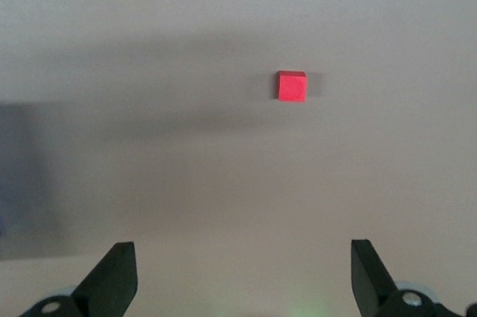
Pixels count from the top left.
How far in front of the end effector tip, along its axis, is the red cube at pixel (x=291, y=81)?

32.9cm in the pointing direction.

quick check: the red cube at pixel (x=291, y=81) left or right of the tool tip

Right, judging by the image.

